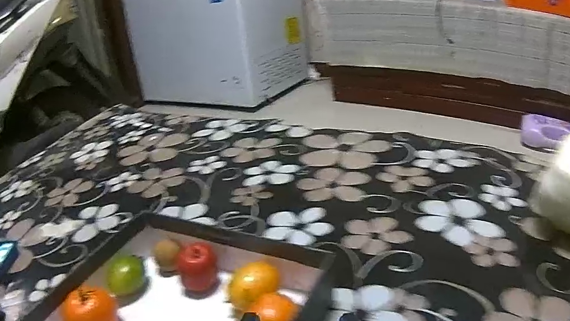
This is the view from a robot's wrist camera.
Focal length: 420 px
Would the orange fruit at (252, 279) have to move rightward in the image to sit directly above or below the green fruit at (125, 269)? no
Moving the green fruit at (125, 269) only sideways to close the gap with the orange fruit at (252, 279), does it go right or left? right
